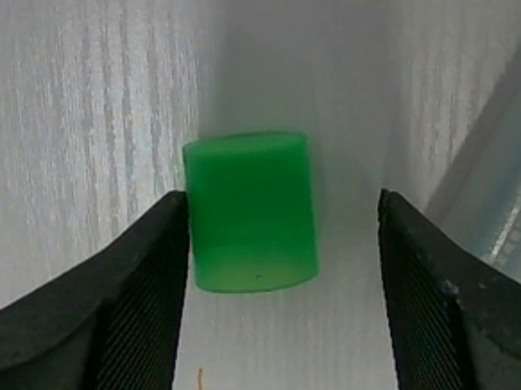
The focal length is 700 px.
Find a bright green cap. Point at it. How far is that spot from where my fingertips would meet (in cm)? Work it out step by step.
Where the fingertips would meet: at (279, 209), depth ≈ 14.9 cm
Bright green cap: at (249, 181), depth ≈ 14.1 cm
Forward = object depth − fingertip depth = 14.1 − 14.9 = -0.8 cm
Right of the fingertips ≈ -0.6 cm
Down from the fingertips ≈ -0.7 cm
Distance = √(forward² + right² + down²) = √((-0.8)² + (-0.6)² + (-0.7)²) = 1.2 cm
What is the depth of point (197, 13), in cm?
14.7
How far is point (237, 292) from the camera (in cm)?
14.7
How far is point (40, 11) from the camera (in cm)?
14.7
